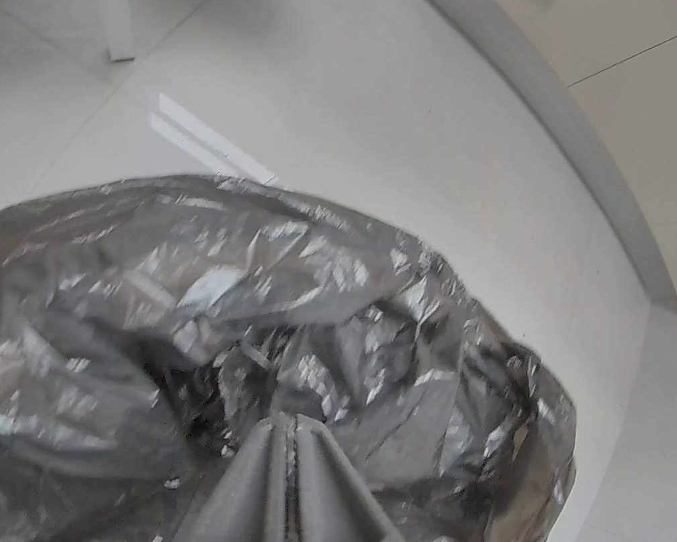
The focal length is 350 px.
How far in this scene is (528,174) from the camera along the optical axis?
57.3cm

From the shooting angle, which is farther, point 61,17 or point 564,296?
point 564,296

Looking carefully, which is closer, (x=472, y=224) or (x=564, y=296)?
(x=472, y=224)

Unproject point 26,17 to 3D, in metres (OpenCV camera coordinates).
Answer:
(-0.335, -0.277, 0.224)

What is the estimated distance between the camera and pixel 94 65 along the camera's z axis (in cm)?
26.7

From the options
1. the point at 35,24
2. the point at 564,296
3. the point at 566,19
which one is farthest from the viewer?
the point at 564,296

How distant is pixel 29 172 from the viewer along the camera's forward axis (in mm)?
240

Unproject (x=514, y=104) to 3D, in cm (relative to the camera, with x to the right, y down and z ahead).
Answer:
(33.2, -29.6, 57.2)

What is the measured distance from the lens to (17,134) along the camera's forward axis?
23.2 centimetres

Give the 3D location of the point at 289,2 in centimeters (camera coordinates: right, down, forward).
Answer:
(-5.3, -35.0, 37.4)

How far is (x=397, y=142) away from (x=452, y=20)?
0.305 metres

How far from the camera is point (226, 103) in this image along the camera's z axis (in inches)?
13.20

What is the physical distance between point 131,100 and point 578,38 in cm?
59.0

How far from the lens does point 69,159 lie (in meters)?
0.260

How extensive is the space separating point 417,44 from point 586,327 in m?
0.630

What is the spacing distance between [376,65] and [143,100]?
307 mm

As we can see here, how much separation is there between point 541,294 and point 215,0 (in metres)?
0.664

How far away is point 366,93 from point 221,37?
0.642 feet

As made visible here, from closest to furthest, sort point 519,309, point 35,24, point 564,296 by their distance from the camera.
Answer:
point 35,24, point 519,309, point 564,296

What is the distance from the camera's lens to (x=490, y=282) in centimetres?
50.8

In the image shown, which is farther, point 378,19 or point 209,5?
point 378,19

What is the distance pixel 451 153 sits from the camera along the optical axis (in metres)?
0.483

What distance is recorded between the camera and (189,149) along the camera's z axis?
1.038 feet
